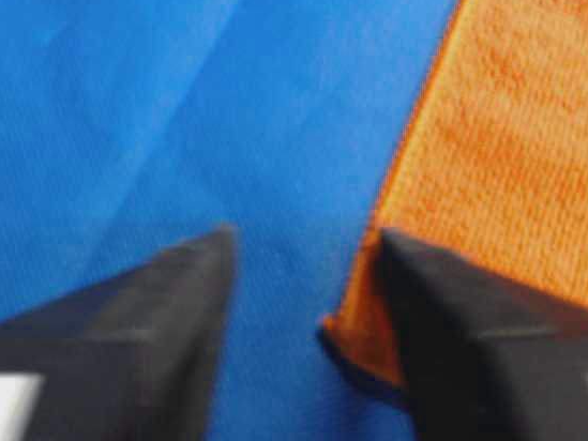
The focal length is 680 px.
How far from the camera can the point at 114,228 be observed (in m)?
0.160

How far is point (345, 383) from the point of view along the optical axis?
6.27 inches

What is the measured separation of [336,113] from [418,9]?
1.60 inches

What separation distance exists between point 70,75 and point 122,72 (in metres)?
0.013

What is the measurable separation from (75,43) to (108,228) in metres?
0.052

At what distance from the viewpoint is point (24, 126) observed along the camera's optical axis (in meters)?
0.167

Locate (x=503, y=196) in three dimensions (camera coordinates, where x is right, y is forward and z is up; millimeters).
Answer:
(53, 172, 6)

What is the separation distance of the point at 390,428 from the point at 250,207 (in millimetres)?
62

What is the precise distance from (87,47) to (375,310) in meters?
0.100

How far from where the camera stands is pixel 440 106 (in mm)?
178

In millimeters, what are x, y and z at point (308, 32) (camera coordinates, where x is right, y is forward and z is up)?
(4, 183, 50)

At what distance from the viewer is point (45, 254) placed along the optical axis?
157 mm

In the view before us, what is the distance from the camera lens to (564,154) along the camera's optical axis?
177 millimetres

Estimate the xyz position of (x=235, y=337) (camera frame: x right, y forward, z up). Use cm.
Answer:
(-1.3, 15.5, -2.7)

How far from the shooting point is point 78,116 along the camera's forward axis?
0.169 m

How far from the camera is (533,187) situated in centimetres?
17.4

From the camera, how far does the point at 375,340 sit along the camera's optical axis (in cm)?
16.9

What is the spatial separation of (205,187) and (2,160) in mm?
49
